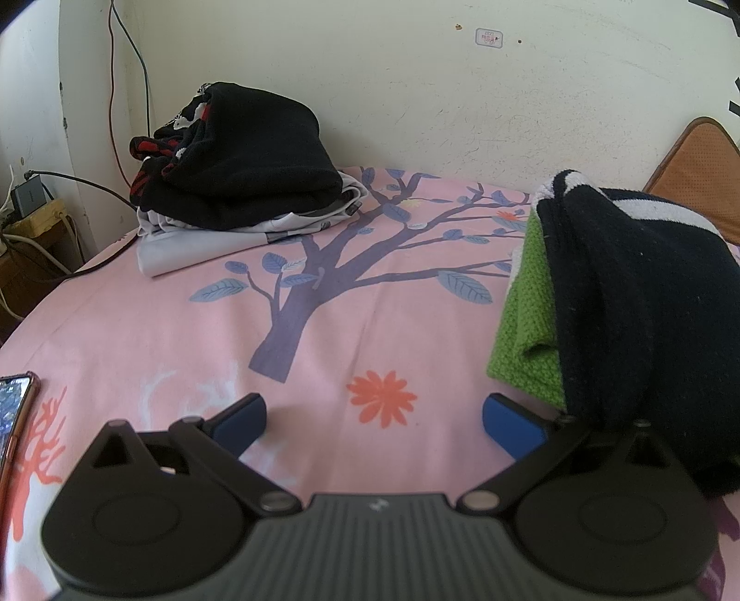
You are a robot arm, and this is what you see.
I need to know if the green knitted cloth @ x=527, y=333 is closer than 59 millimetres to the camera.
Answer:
No
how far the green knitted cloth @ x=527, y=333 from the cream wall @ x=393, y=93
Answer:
Somewhere around 385 millimetres.
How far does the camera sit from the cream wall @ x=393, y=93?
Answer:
That's 379 millimetres.
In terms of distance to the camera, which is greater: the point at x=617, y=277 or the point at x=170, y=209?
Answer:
Looks like the point at x=170, y=209.
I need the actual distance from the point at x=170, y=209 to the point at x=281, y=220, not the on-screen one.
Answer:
Just about 100 millimetres.
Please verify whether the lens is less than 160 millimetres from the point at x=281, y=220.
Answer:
No
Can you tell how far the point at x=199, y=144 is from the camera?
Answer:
Roughly 245 millimetres.
